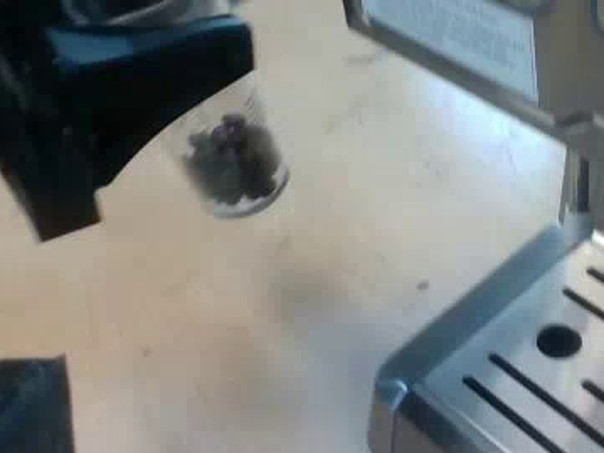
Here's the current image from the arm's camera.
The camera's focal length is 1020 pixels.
Distance (the surface at (552, 106), the surface at (520, 394)) (inches): 7.5
more distant: the surface at (552, 106) or the surface at (364, 366): surface at (364, 366)
closest to lens, the surface at (349, 248) or the surface at (192, 4): surface at (192, 4)
